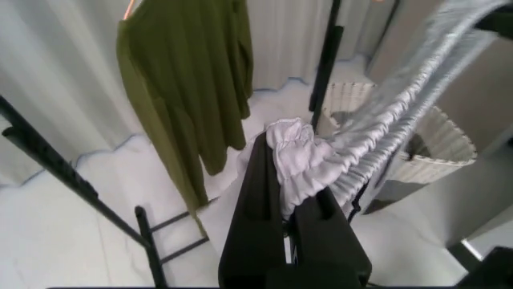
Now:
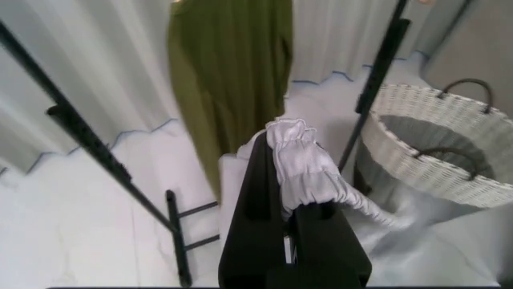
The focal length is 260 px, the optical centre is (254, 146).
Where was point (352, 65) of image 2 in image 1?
[306, 70]
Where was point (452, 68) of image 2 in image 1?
[391, 66]
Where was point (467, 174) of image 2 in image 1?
[406, 155]
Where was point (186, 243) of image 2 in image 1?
[161, 257]
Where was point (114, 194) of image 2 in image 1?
[79, 218]
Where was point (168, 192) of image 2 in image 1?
[137, 208]
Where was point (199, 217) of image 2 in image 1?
[172, 229]
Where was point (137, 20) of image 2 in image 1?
[89, 38]
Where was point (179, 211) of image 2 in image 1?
[151, 226]
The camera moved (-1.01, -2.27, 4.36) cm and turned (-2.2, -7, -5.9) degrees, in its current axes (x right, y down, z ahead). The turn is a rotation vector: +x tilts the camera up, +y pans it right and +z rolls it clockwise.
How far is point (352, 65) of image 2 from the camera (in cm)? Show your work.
Match in image 1: (306, 70)
Lens distortion: small
Corrected for the turn = (306, 70) rotated by (2.2, 7, 5.9) degrees = (349, 64)
Parallax in x = 349 - 352 = -3 px, too small to triangulate
Depth ≈ 147.5 cm
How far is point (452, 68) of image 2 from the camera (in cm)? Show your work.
Match in image 1: (391, 66)
Lens distortion: small
Corrected for the turn = (391, 66) rotated by (2.2, 7, 5.9) degrees = (446, 66)
Parallax in x = 446 - 452 = -6 px, too small to triangulate
Depth ≈ 138.7 cm
